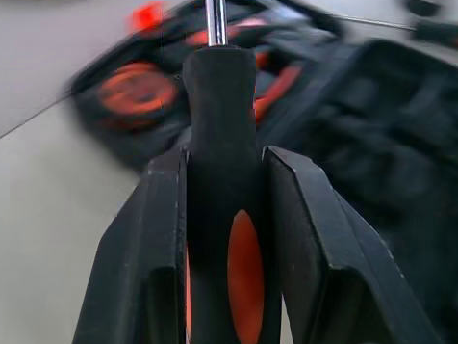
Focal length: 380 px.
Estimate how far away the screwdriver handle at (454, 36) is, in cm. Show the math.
Actual size ~ 2.4 cm
Edges: (454, 48), (456, 23)
Apparent size = sqrt((456 - 454)**2 + (48 - 23)**2) = 25 px
Distance = focal length * actual size / apparent size = 380 * 2.4 / 25 = 36.5 cm
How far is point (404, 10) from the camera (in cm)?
39.8
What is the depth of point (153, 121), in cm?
24.2
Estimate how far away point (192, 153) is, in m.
0.092
